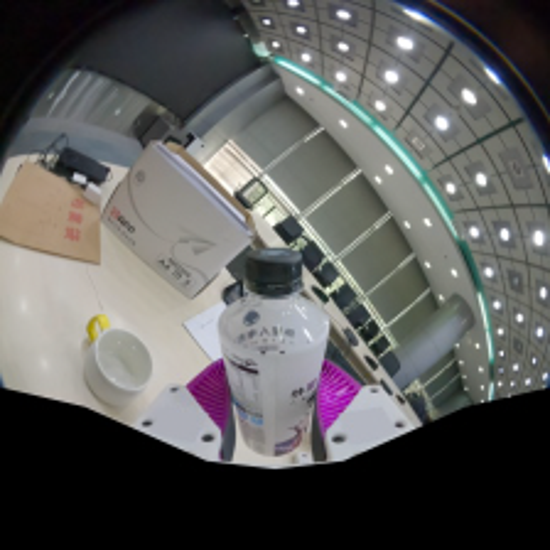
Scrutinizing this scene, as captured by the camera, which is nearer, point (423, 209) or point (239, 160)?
point (423, 209)

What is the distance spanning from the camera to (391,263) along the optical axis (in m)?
5.079

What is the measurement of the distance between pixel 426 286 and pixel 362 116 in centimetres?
497.1

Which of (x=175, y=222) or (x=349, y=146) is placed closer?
(x=175, y=222)

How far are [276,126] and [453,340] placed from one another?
6.284 meters

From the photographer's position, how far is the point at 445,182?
6.640 feet

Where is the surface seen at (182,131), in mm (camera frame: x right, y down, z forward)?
(-1640, -2501, 2867)

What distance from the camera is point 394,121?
1996 mm

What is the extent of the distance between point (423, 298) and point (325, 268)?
3.437m

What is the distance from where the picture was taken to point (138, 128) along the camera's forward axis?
8.023 feet

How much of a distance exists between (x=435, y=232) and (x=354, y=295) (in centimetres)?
242.6

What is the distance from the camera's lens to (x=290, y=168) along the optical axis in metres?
4.482

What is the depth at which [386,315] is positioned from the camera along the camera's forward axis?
5523 mm

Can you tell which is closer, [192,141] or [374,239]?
[192,141]

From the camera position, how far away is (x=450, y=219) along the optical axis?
2.491m

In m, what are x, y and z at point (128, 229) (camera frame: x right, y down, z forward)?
(-0.326, -0.098, 0.385)

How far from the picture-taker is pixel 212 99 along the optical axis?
2813 millimetres
